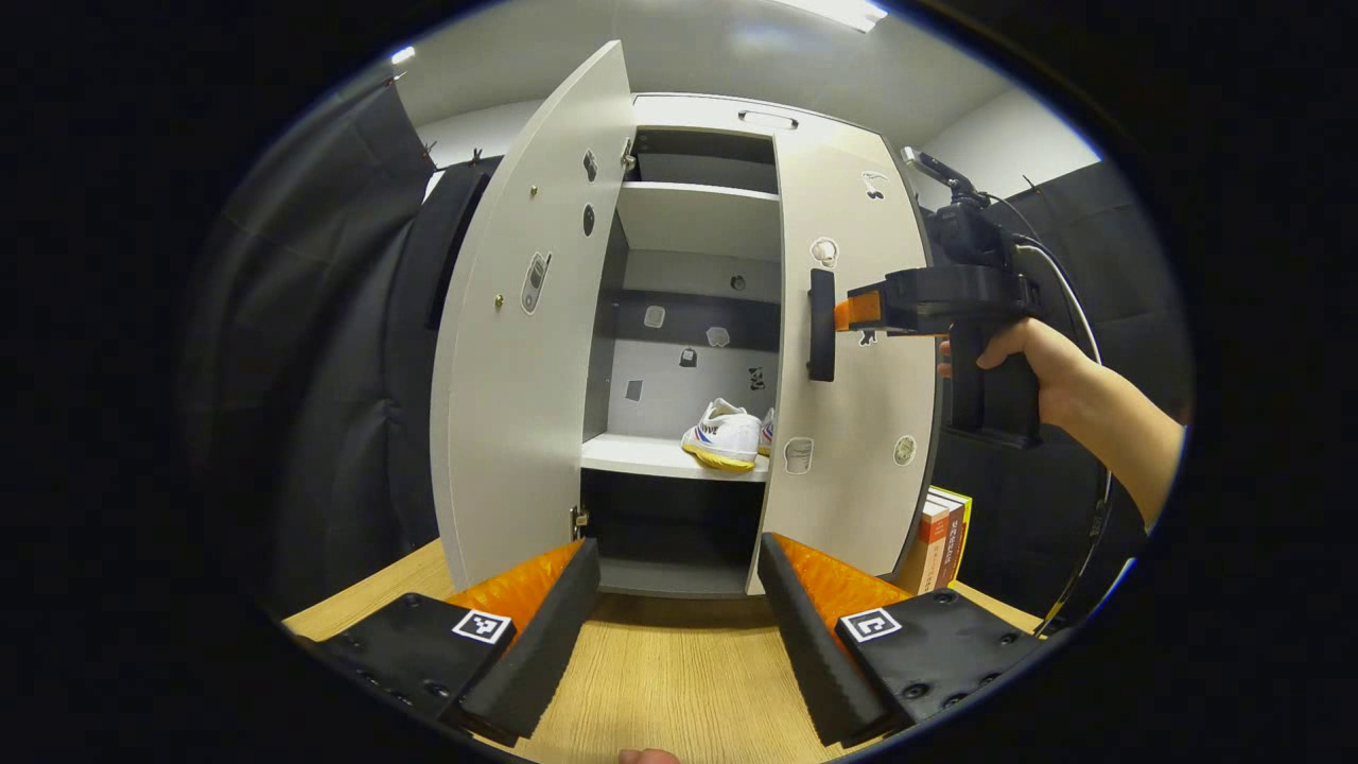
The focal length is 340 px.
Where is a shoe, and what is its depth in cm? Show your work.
Pixel: (718, 441)
Edges: (697, 424), (757, 452)
Size in the image = √((757 - 697)² + (452 - 424)²) = 66 px
Physical size ≈ 8.4 cm
Distance from the camera = focal length · physical size / size in the image = 340 · 8.4 / 66 = 43.3 cm
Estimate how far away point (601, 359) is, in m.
0.570
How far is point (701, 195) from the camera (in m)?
0.432
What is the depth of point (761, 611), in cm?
46.3
